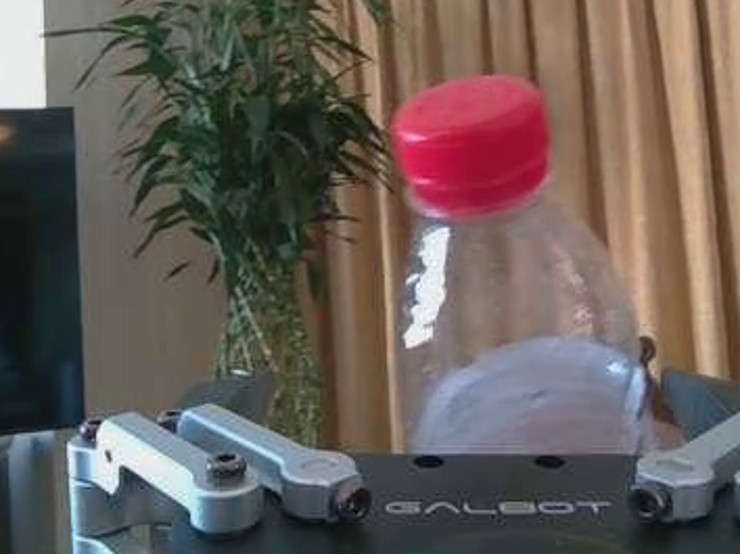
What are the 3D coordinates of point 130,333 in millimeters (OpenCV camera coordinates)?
(-823, 188, 2929)

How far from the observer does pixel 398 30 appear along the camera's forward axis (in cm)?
275.0

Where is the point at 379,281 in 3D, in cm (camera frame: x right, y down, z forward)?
(3.7, 0.9, 284.4)

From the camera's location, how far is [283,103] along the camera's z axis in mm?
2141

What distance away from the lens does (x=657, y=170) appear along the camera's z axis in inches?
89.15

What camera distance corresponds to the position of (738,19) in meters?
2.078

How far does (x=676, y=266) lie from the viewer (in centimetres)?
225.5

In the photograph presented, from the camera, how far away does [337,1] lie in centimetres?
288.2

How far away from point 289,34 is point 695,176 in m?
1.194

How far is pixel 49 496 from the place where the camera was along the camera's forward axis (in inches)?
106.59

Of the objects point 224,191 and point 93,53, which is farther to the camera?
point 93,53

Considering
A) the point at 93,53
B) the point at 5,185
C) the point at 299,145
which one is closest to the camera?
the point at 299,145

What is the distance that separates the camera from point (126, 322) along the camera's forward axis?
2915mm

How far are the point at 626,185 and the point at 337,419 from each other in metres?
1.319

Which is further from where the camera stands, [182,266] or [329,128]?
[182,266]

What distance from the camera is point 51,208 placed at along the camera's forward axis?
246.2 cm

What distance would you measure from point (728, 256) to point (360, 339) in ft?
4.199

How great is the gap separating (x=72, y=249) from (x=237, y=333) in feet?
2.013

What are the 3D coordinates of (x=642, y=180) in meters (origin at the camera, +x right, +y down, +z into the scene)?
(0.784, -0.276, 2.283)

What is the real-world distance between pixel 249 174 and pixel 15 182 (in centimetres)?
75.8

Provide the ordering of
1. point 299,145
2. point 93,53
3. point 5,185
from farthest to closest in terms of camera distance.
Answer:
point 93,53 → point 5,185 → point 299,145

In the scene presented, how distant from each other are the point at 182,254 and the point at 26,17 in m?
0.972
